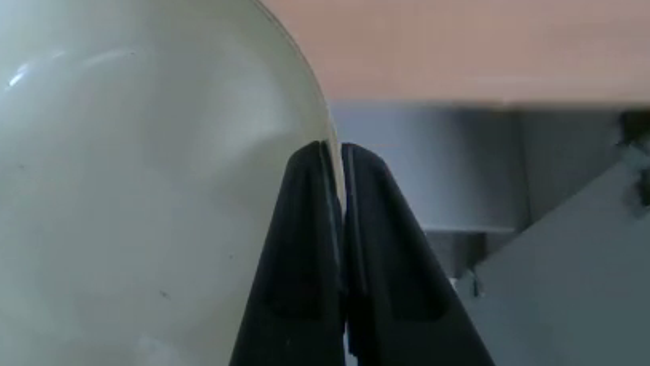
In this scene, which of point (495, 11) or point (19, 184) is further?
point (495, 11)

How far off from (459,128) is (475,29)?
39.1cm

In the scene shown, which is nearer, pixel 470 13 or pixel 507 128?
pixel 470 13

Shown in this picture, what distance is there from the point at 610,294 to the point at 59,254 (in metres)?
0.416

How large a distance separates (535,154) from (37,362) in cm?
53.7

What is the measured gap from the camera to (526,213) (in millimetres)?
606

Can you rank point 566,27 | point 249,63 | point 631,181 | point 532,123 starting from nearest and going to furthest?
1. point 249,63
2. point 566,27
3. point 631,181
4. point 532,123

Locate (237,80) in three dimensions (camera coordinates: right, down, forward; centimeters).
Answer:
(-2.7, -3.2, 16.1)

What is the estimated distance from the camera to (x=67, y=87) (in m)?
0.175

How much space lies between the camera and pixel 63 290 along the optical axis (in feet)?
0.566

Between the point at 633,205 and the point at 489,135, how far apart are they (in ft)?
0.830

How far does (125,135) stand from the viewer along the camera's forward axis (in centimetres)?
17.3

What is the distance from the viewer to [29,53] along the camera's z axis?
0.172 metres

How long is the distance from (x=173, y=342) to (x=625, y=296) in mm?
374

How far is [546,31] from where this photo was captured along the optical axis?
25.6cm

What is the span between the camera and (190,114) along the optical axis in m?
0.168

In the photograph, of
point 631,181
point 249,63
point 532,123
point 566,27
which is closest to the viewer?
point 249,63

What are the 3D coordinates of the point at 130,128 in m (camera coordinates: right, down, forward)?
(-0.066, -0.018, 0.173)

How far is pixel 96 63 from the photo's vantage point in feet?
0.571

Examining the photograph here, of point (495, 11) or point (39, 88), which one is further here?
point (495, 11)

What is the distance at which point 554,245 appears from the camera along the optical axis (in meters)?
0.518

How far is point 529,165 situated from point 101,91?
0.525m

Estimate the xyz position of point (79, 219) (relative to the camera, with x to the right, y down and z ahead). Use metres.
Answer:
(-0.083, 0.012, 0.172)
